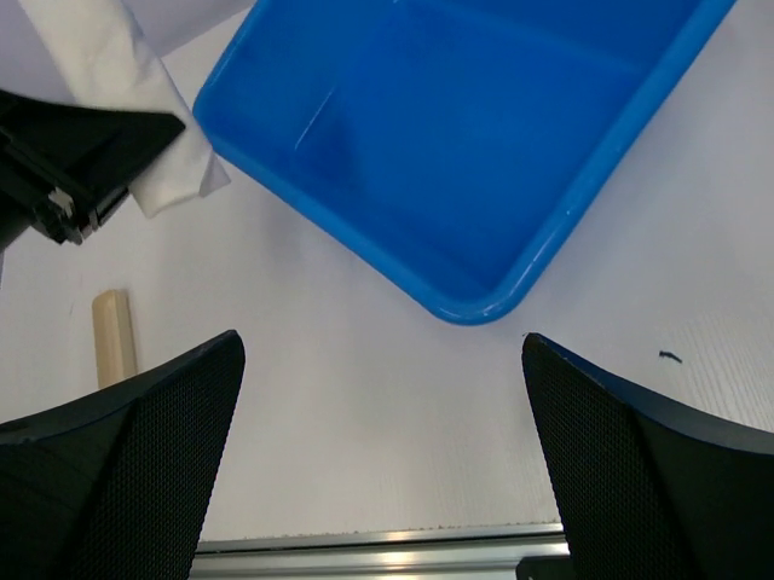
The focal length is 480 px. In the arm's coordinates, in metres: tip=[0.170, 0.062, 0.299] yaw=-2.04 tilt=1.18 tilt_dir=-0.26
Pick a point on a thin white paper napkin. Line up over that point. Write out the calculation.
Thin white paper napkin: at (105, 61)
Where the gripper would land: (536, 390)
Error right in the image: about -0.192 m
Error up in the image: about 0.185 m
Image right, in the arm's axes = (cos(yaw), sin(yaw)) = (cos(-2.04), sin(-2.04)) = (-0.452, -0.892)
Image up, in the arm's axes = (-sin(yaw), cos(yaw)) = (0.892, -0.452)
Move = error right * image right + error up * image up = -0.192 * (-0.452, -0.892) + 0.185 * (0.892, -0.452) = (0.252, 0.088) m
Goal = tip + move = (0.170, 0.062) + (0.252, 0.088) = (0.422, 0.150) m
Distance to move = sqrt(0.252^2 + 0.088^2) = 0.267 m
Already lined up (within 0.02 m)? 0.267 >= 0.02, so no
